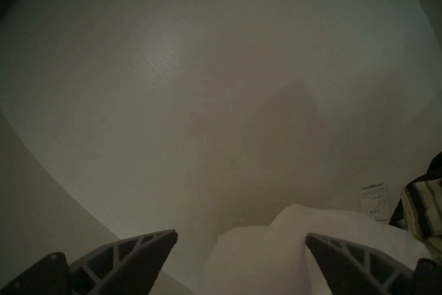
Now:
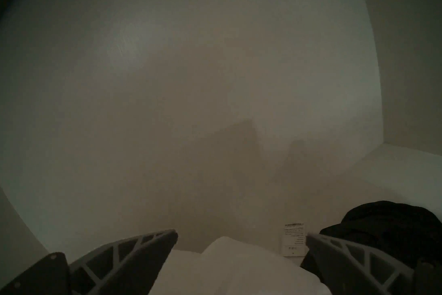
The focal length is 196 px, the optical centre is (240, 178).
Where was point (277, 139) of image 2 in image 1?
[335, 93]
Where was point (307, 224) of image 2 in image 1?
[388, 183]
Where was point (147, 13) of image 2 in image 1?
[168, 6]
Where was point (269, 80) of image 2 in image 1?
[309, 32]
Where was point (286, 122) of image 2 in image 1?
[340, 73]
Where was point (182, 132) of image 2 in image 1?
[232, 111]
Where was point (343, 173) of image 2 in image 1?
[418, 119]
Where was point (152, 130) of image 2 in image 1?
[203, 116]
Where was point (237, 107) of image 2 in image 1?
[282, 70]
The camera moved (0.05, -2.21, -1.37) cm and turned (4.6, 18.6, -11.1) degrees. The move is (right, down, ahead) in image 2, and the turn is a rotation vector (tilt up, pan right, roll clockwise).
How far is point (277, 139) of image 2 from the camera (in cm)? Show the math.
In image 1: (335, 93)
Lens distortion: small
Without the rotation = (335, 93) rotated by (-4.6, -18.6, 11.1) degrees = (275, 130)
Disparity in y = 130 - 139 = -9 px, too small to triangulate
Depth ≈ 45.5 cm
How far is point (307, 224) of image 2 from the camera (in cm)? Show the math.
In image 1: (388, 183)
Lens distortion: too large to triangulate
Depth ≈ 46.5 cm
